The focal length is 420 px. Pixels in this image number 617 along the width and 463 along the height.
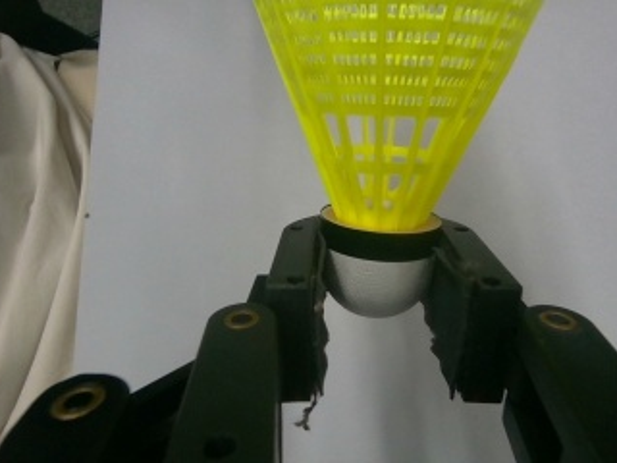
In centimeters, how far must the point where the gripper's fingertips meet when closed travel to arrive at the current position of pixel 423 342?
10.0

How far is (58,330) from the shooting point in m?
0.224

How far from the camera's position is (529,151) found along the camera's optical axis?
0.221 meters

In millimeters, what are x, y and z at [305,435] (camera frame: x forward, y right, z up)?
(184, -1, -89)

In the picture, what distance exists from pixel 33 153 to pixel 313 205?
17.0cm

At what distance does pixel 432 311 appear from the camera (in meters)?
0.088

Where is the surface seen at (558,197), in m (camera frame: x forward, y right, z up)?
(0.212, 0.131, 0.018)

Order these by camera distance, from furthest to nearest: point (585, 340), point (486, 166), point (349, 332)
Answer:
point (486, 166), point (349, 332), point (585, 340)

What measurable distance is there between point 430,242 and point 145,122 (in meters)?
0.201

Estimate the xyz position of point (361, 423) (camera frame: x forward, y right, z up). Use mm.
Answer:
(184, 24, -85)

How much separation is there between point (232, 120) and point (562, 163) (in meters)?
0.181

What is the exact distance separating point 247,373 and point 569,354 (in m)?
0.047

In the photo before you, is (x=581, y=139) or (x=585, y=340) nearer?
(x=585, y=340)

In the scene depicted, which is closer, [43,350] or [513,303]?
[513,303]

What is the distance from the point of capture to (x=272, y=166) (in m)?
0.223

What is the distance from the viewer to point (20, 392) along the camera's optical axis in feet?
0.721

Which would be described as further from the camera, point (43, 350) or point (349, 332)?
point (43, 350)

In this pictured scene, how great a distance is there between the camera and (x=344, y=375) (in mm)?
190

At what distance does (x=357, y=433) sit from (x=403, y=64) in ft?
0.540

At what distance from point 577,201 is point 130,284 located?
23.2 cm

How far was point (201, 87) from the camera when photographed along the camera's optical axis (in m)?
0.240

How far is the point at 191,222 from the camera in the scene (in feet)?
0.709

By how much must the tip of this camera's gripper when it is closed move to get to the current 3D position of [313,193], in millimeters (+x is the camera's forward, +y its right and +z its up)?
(106, -13, 26)

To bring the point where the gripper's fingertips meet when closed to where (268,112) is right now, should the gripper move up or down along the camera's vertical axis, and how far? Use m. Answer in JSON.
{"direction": "up", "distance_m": 0.072}

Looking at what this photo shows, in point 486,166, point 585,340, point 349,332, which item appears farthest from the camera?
point 486,166

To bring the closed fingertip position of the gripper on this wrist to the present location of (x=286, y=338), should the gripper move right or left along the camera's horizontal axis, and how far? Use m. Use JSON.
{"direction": "left", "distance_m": 0.019}

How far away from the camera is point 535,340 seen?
0.206 ft
